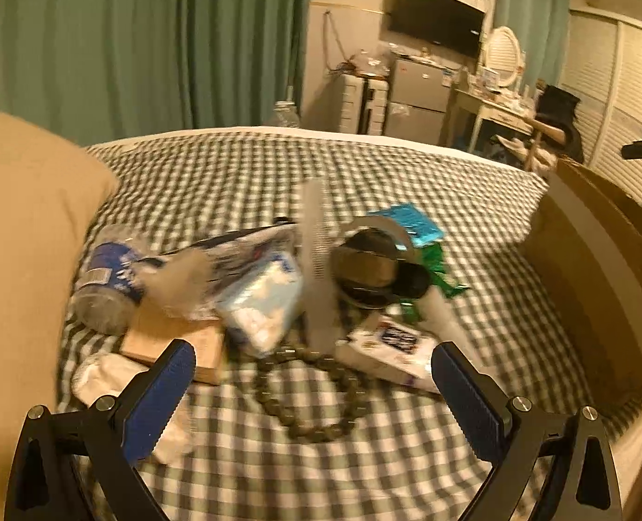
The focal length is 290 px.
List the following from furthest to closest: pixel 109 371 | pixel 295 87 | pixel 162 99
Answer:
1. pixel 295 87
2. pixel 162 99
3. pixel 109 371

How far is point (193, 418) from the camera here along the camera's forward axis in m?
0.165

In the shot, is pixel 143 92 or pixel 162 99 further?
pixel 162 99

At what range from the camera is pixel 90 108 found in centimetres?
78.0

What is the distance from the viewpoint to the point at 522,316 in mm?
257

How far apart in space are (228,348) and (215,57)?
2170 millimetres

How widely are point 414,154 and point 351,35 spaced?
170.0 cm

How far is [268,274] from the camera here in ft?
0.697

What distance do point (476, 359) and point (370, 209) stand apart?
0.221 m

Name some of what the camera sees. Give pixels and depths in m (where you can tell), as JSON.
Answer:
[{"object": "checkered bed", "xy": [277, 478], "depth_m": 0.142}, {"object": "blue packet", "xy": [408, 221]}, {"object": "round mirror", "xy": [371, 268]}, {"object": "tissue pack", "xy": [263, 301], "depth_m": 0.203}, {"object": "water bottle", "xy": [105, 282]}, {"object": "brown box", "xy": [192, 335]}]

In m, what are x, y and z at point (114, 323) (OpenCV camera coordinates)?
(-0.177, 0.055, 0.196)

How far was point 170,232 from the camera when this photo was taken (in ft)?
0.986

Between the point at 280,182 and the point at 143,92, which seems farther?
the point at 143,92

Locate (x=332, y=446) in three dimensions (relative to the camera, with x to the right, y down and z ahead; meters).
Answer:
(0.009, 0.127, 0.166)

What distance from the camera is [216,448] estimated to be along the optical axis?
0.499ft

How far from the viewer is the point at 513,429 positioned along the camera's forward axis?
0.056 meters

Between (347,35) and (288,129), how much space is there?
5.411 ft

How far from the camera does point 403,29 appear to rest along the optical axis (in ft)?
4.780
